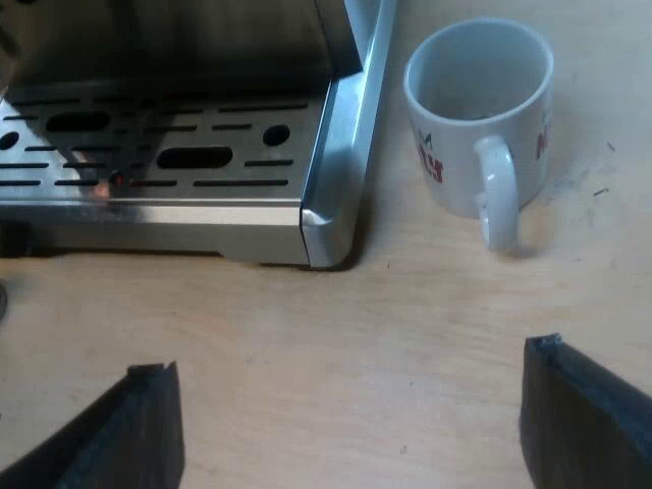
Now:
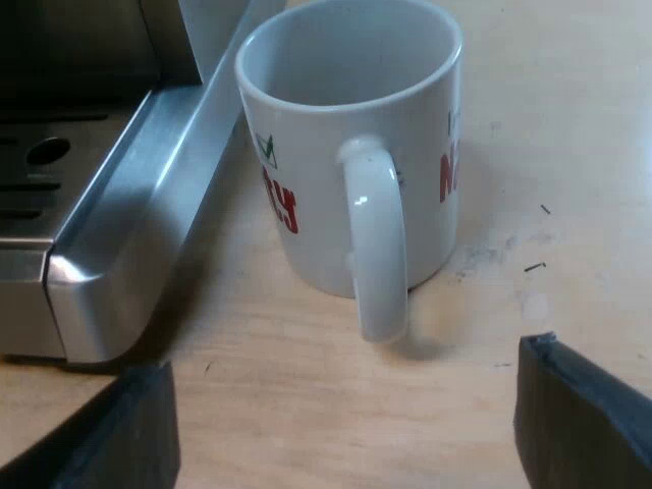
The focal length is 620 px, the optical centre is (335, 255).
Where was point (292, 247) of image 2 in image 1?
[436, 188]
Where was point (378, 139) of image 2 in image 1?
[500, 137]
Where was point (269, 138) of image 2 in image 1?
[428, 134]
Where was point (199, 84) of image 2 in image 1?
[361, 72]
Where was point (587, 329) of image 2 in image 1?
[632, 234]
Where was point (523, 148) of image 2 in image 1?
[597, 94]
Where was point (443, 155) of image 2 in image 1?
[539, 134]
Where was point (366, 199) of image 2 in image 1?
[494, 175]
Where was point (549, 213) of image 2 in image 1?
[613, 149]
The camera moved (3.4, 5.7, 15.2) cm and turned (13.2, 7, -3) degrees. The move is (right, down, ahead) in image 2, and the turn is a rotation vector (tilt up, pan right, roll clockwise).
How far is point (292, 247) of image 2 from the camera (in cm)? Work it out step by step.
Match in image 1: (436, 188)
Lens distortion: small
Without the rotation = (436, 188) rotated by (-13.2, -7, 3) degrees = (359, 335)
Disparity in y = 335 - 247 = 88 px
Pixels from centre = 335 - 255 = 80 px
Depth = (focal length * move down - pixels from centre * move ahead) / disparity = (620 * 5.7 - 80 * 15.2) / 88 = (3534 - 1216) / 88 = 2318 / 88 = 26.3 cm
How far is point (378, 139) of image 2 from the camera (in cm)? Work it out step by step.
Match in image 1: (500, 137)
Lens distortion: small
Without the rotation = (500, 137) rotated by (-13.2, -7, 3) degrees = (421, 289)
Disparity in y = 289 - 139 = 150 px
Pixels from centre = 289 - 255 = 34 px
Depth = (focal length * move down - pixels from centre * move ahead) / disparity = (620 * 5.7 - 34 * 15.2) / 150 = (3534 - 516.8) / 150 = 3017.2 / 150 = 20.1 cm
